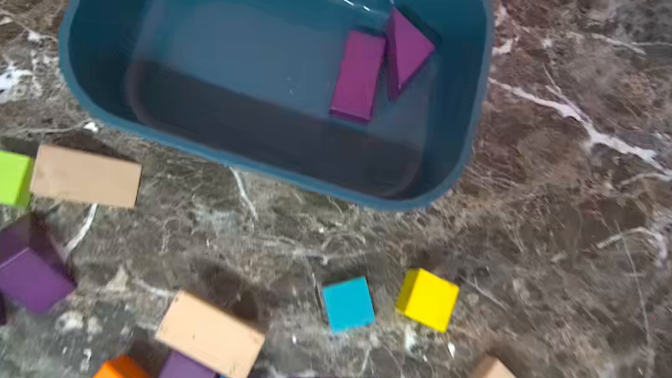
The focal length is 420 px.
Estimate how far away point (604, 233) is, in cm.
32.5
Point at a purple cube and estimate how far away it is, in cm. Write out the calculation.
Location: (23, 264)
Edges: (1, 232), (51, 307)
Size in the image = sqrt((51 - 1)^2 + (307 - 232)^2) = 90 px
Actual size ≈ 5.5 cm
Distance = focal length * actual size / size in the image = 420 * 5.5 / 90 = 25.7 cm
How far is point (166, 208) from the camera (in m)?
0.29
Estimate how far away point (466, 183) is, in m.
0.32
